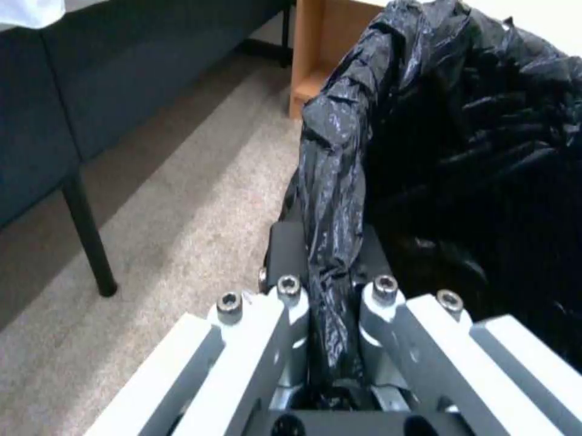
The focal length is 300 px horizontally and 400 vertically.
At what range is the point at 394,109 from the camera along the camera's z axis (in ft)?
0.51

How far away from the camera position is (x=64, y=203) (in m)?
0.62

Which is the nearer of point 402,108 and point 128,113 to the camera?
point 402,108

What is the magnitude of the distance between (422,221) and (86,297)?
525mm

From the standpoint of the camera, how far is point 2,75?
272mm

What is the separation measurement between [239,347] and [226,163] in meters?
0.71

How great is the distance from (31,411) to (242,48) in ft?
3.76

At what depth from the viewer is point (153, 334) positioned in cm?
45.9

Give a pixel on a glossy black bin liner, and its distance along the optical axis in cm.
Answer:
[424, 122], 17.1 cm

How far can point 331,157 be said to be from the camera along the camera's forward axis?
0.11 meters

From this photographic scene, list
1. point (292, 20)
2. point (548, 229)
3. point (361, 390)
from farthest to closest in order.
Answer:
point (292, 20), point (548, 229), point (361, 390)

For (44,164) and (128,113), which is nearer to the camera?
(44,164)

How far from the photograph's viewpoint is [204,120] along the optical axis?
0.88m

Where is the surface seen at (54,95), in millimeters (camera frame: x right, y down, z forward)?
(-261, -99, 320)

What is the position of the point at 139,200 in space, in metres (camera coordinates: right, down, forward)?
(-0.333, -0.025, 0.643)

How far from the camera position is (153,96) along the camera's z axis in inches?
18.72

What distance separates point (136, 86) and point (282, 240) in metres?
0.42

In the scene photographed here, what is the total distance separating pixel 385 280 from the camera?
0.299 ft
